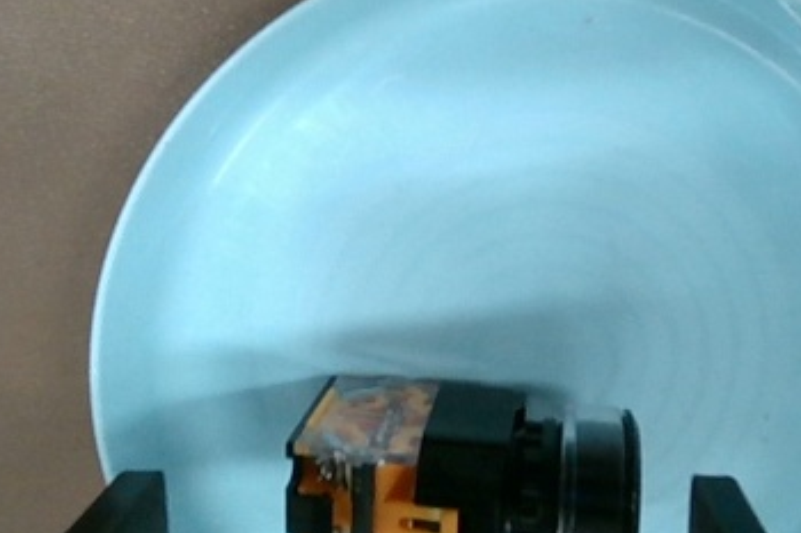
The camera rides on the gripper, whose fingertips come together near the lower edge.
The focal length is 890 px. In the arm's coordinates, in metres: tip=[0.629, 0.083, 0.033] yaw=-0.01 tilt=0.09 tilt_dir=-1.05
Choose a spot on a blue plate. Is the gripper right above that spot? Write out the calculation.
Blue plate: at (564, 165)
Spot straight below the gripper: (427, 521)
Offset right in the picture ≈ 0.030 m
Offset up in the picture ≈ 0.061 m
Picture right, in the arm's axes = (cos(yaw), sin(yaw)) = (cos(-0.01), sin(-0.01)) = (1.000, -0.010)
Picture up, in the arm's axes = (-sin(yaw), cos(yaw)) = (0.010, 1.000)
Move = offset right × picture right + offset up × picture up = 0.030 × (1.000, -0.010) + 0.061 × (0.010, 1.000) = (0.031, 0.061) m
New position = tip + move = (0.629, 0.083) + (0.031, 0.061) = (0.660, 0.144) m
Distance to move = √(0.031² + 0.061²) = 0.068 m
Lined up (within 0.02 m)? 0.068 ≥ 0.02, so no
